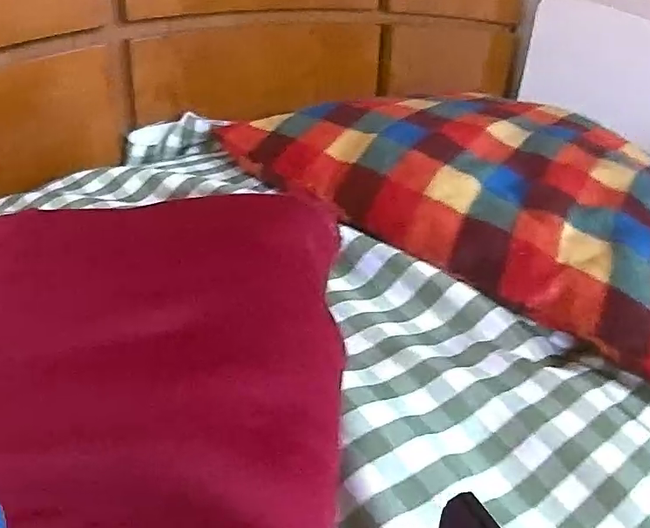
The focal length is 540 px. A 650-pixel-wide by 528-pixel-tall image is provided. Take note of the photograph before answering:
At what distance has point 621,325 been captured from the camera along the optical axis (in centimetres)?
28.6

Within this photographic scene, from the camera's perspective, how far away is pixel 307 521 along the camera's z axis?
151 millimetres

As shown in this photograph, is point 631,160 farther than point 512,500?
Yes

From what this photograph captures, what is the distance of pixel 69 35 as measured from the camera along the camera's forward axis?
0.466 metres

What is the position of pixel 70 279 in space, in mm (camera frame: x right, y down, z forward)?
(-117, 5, 229)

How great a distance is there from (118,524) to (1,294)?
0.444 ft

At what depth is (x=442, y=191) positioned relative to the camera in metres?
0.383

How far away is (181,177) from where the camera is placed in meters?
0.448

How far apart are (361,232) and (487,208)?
9.5 centimetres

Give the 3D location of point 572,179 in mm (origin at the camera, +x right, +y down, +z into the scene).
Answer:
(202, -74, 402)

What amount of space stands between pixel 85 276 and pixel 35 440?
0.099 metres

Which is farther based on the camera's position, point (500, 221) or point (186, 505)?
point (500, 221)

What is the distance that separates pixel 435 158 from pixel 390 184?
2.05 inches

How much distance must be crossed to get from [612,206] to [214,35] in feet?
1.472

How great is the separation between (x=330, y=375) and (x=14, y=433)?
0.121 m

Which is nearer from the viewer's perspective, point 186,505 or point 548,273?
point 186,505

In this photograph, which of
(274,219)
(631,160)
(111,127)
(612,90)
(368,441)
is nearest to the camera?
(368,441)

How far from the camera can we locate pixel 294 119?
0.510 metres

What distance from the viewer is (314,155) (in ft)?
1.477

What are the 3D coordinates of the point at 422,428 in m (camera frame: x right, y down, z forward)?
(0.048, 0.076, 0.246)

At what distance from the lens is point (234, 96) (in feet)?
2.061

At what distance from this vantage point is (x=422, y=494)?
0.211 m

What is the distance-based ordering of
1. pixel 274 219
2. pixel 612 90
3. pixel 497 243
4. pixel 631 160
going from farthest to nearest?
pixel 612 90 → pixel 631 160 → pixel 497 243 → pixel 274 219
